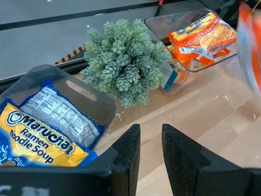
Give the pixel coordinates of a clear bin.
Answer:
(87, 95)

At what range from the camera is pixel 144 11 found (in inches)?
83.79

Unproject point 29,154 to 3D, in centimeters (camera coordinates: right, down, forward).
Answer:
(-12.0, 6.7, 20.9)

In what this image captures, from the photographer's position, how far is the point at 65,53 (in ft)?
4.937

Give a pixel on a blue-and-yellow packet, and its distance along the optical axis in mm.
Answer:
[39, 135], 223 mm

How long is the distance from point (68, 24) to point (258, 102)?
5.590ft

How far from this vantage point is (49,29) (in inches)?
62.86

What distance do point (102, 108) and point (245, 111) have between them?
1.227 feet

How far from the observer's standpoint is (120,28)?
0.269 metres

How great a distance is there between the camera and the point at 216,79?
482 millimetres

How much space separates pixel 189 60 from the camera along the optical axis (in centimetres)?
32.1

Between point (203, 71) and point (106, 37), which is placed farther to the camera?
point (203, 71)

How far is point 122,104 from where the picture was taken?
0.277 meters

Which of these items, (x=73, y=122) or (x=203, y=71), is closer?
(x=73, y=122)

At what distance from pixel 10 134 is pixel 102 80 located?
0.141 m

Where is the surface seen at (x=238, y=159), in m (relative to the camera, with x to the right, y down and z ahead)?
(0.228, 0.130, 0.363)

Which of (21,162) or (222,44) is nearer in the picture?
(21,162)

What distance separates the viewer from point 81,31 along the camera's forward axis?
168.8 centimetres

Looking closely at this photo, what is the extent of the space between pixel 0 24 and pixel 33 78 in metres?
1.644
